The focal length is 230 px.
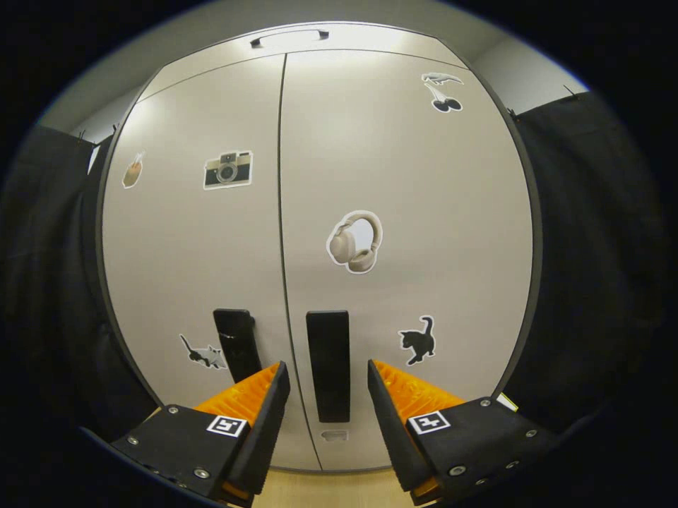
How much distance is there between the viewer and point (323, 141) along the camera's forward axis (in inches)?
7.09

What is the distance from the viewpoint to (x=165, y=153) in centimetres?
16.7

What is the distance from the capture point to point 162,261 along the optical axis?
0.177 m

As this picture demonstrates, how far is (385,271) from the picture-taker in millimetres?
187

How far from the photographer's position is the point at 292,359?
0.195m

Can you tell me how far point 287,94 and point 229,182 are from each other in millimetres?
125

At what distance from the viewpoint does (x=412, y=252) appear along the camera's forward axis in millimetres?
186

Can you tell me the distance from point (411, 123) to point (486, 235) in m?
0.145

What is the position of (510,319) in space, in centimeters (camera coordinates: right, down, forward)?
(19.6, 8.1, 19.1)

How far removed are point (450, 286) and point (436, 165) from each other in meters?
0.127

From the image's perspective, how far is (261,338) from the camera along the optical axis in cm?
19.2

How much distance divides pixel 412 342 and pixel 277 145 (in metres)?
0.241

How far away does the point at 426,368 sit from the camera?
0.192 meters

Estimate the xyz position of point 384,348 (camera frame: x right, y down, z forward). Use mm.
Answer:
(44, 99, 190)

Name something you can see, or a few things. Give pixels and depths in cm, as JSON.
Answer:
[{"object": "shoe cabinet", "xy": [323, 183], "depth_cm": 18.2}]
